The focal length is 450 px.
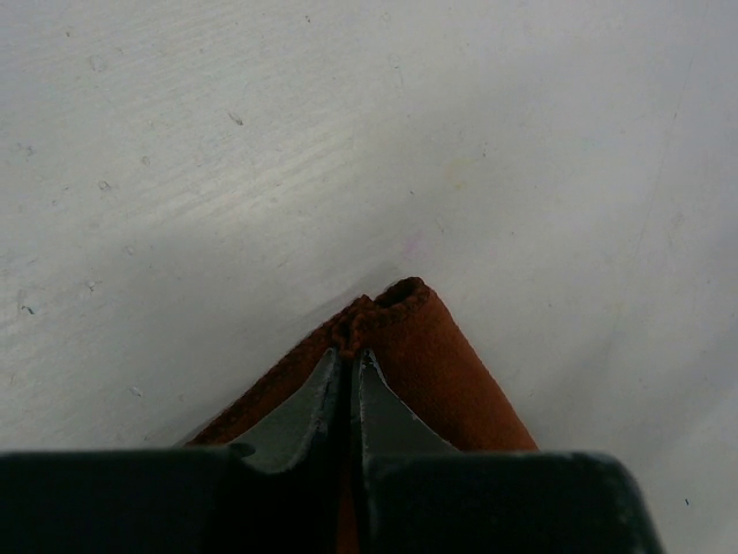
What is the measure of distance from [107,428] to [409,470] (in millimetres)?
132

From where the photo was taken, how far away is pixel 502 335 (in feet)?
0.598

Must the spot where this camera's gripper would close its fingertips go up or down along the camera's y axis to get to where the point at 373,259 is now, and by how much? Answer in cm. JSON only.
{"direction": "up", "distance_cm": 3.2}

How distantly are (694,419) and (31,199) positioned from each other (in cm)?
29.6

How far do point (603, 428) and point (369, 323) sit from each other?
0.131 m

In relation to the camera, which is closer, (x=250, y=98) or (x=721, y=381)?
(x=250, y=98)

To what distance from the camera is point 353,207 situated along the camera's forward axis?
0.515 feet

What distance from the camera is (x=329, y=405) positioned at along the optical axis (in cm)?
9.8

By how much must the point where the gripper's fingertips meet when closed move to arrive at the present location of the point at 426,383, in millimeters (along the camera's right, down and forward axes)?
(25, 11, 9)

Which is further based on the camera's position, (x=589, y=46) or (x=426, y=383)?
(x=589, y=46)

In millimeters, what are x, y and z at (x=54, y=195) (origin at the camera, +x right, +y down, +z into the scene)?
(-90, -24, 124)

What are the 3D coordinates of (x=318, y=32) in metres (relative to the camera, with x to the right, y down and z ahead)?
(-0.019, -0.083, 0.149)

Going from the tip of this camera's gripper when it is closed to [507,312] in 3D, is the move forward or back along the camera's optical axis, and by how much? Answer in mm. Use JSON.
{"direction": "forward", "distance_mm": 35}

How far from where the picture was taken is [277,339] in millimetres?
149

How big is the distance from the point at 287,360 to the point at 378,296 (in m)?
0.039

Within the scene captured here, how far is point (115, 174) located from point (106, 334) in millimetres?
47

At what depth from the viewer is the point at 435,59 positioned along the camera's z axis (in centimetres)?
16.5

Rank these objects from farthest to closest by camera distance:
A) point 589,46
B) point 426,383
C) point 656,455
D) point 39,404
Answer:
point 656,455 > point 589,46 > point 426,383 > point 39,404

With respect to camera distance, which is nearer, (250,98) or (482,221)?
(250,98)

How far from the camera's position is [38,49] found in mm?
121

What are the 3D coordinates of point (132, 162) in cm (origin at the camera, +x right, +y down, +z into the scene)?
(-7.2, -3.5, 13.1)

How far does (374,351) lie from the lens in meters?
0.153

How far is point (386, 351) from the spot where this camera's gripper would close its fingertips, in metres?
0.013

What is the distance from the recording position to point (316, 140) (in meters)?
0.151

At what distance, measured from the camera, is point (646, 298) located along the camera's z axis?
0.212m

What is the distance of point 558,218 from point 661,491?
0.151 meters

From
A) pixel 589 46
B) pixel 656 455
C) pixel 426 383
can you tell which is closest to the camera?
pixel 426 383
